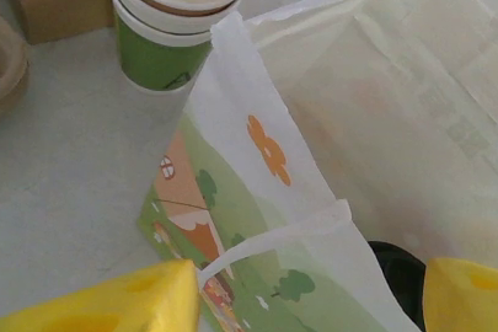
Seen in this image, does the gripper lie left or right of the printed paper bag at (412, 162)? Left
Is 70mm of forward travel too little to carry the fingertips to the point where they line up with the printed paper bag at (412, 162)? Yes
